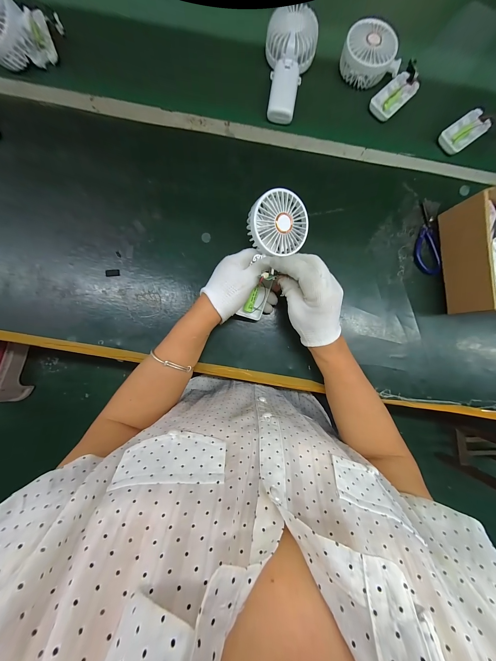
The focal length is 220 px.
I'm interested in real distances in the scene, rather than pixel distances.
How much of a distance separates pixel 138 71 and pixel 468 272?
2.460 feet

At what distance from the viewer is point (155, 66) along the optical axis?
48.5cm

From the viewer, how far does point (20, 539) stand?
0.141 metres

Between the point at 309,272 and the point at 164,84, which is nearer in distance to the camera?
the point at 309,272

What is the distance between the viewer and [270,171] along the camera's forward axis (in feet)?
1.272

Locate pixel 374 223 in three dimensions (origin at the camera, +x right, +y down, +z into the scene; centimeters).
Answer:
(22.0, -18.6, 38.3)

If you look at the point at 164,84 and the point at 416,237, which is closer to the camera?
the point at 416,237

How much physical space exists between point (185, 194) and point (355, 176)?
292 mm

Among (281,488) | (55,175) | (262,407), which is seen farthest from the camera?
(55,175)

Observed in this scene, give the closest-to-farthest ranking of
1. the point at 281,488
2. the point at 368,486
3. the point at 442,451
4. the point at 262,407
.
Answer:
the point at 281,488 → the point at 368,486 → the point at 262,407 → the point at 442,451

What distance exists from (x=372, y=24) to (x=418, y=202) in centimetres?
29.6

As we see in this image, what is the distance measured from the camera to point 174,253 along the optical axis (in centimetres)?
37.7

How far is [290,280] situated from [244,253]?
0.273ft

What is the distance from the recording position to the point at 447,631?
0.455ft

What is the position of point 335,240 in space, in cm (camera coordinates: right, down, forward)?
(15.2, -15.6, 38.5)

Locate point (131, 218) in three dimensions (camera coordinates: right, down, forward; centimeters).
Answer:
(-19.8, -19.1, 37.6)

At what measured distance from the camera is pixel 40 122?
37.1 centimetres

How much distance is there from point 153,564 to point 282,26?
2.271 feet

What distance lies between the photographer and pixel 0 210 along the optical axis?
0.374 metres

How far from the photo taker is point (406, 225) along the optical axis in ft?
1.248

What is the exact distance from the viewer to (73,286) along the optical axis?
1.208ft

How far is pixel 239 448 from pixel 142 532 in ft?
0.304

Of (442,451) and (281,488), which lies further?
(442,451)
